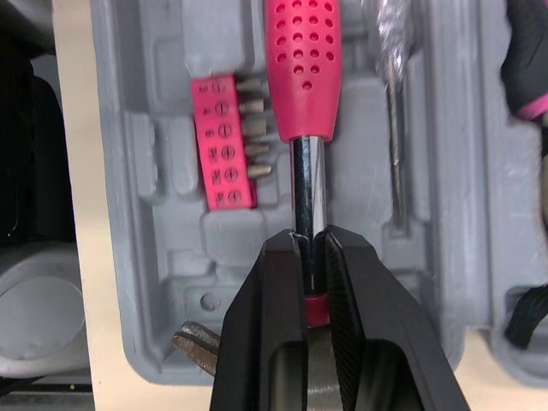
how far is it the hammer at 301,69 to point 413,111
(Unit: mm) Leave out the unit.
41
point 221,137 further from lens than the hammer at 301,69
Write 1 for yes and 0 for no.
1
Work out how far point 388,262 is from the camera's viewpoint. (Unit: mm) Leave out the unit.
120
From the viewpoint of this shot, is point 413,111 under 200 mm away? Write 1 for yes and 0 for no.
1
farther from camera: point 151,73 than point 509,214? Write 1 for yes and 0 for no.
1
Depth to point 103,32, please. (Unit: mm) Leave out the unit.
117
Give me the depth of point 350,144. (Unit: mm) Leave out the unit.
112
